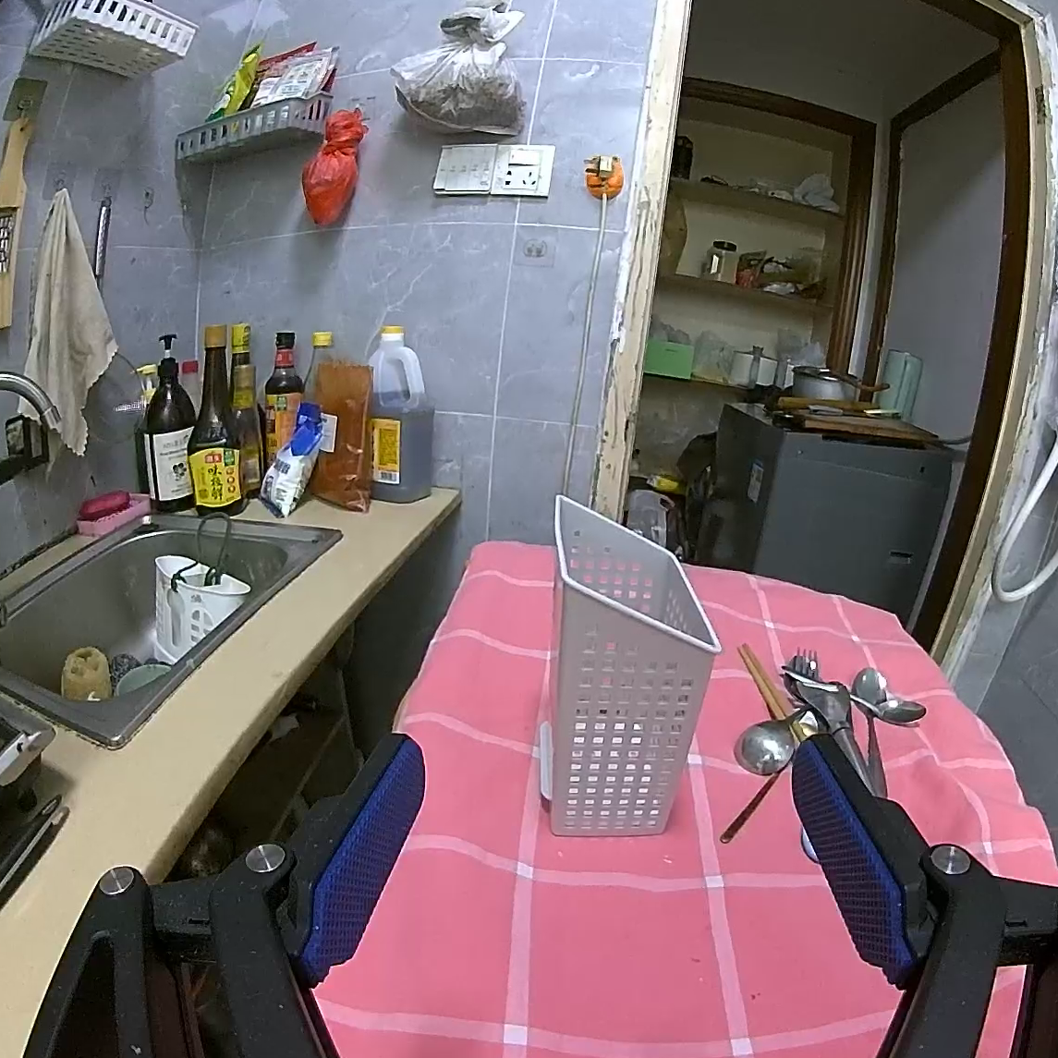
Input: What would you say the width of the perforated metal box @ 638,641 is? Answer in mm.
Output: 72 millimeters.
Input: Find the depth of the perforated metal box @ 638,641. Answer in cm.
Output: 24.6 centimeters.
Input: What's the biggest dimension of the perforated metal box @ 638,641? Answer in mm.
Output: 176 millimeters.
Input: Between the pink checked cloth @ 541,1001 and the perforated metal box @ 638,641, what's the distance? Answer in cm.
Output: 17.2 centimeters.
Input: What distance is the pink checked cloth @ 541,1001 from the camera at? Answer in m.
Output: 0.204 meters.
